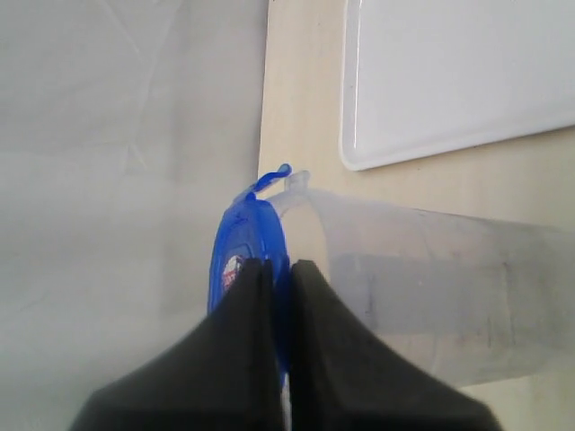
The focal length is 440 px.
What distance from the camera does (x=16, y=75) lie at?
0.540m

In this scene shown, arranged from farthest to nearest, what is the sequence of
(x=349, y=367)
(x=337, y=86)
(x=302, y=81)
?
1. (x=302, y=81)
2. (x=337, y=86)
3. (x=349, y=367)

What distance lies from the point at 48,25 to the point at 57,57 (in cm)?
4.1

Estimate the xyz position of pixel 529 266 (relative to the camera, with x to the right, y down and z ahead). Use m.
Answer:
(0.089, 0.026, 0.163)

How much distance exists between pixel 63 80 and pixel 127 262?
0.800 ft

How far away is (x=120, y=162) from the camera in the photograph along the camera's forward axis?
22.96 inches

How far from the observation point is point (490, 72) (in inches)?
11.20

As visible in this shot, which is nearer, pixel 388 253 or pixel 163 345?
pixel 388 253

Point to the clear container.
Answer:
(423, 288)

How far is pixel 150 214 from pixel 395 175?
0.358 metres

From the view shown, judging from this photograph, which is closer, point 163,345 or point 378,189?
point 378,189

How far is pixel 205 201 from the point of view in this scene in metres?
0.626

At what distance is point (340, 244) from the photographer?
0.131 m

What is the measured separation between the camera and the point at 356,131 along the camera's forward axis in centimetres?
42.1

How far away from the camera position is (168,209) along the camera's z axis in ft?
1.984

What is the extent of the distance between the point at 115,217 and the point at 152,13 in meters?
0.281

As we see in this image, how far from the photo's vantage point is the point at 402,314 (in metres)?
0.132

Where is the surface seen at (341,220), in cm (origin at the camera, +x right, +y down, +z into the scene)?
(1.7, 0.8, 13.7)
